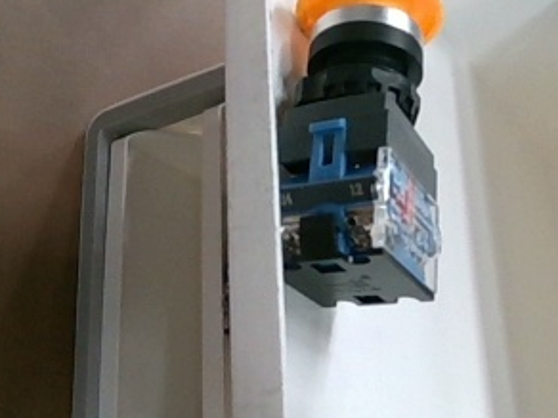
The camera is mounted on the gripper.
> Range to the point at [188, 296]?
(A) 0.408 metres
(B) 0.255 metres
(A)
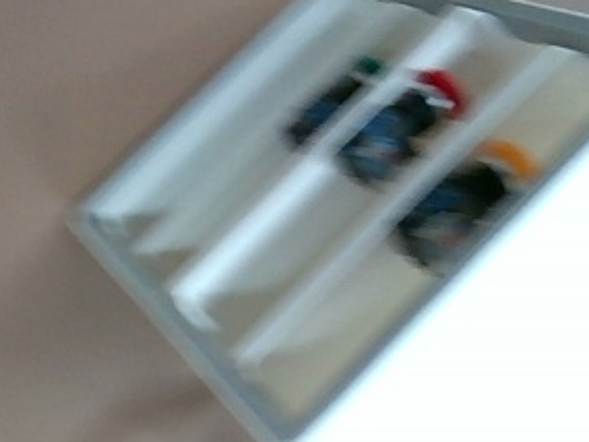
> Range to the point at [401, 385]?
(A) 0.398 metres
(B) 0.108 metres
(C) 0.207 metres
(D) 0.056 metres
(A)
